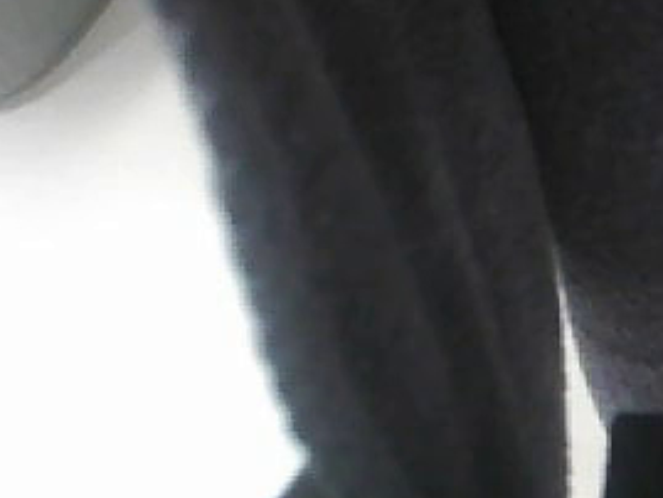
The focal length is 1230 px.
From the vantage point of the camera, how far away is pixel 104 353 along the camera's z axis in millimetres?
416

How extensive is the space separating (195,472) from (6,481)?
69 millimetres

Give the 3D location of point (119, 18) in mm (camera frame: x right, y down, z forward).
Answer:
(-82, -90, 492)

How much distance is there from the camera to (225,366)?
391mm

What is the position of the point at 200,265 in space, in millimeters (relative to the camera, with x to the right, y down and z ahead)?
(-42, 5, 414)

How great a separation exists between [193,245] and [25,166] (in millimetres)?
92

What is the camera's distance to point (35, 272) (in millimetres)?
447

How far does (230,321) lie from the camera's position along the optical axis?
0.398 meters

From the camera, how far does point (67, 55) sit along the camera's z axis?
19.39 inches

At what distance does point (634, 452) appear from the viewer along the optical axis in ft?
0.347

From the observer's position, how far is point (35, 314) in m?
0.438

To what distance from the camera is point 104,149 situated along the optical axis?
1.514 ft

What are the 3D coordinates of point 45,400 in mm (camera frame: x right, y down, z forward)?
(-91, 48, 418)

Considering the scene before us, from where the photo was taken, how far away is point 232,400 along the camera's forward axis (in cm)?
38.4
